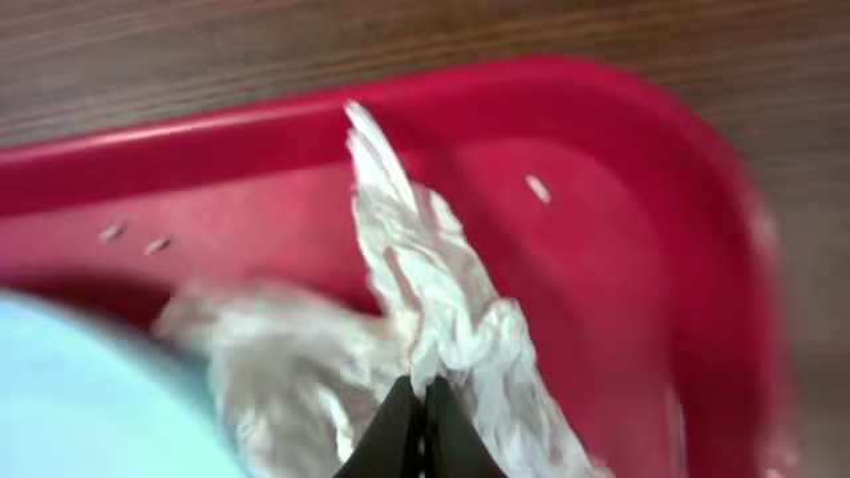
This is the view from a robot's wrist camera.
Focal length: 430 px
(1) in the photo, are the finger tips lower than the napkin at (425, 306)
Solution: Yes.
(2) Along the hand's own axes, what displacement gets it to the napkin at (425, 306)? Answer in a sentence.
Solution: That's 0.1 cm right, 2.0 cm up and 0.5 cm forward.
